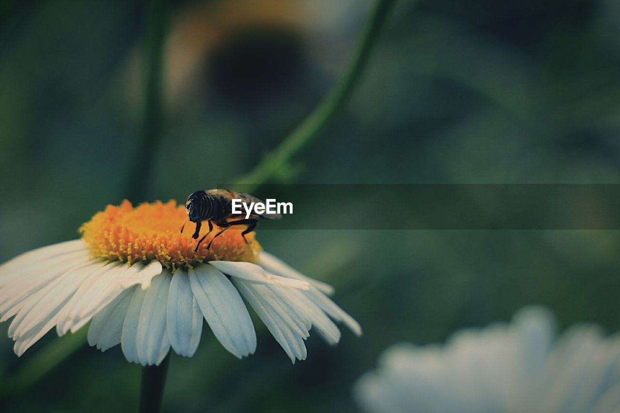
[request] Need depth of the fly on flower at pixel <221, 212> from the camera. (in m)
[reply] 0.096m.
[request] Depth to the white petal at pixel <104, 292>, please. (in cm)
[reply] 8.2cm.
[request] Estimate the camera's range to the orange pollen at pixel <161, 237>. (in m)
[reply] 0.091m.
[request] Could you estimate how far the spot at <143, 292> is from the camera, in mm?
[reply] 84mm.
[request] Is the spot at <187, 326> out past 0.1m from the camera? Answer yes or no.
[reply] No.
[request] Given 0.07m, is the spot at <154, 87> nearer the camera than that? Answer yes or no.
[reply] No.
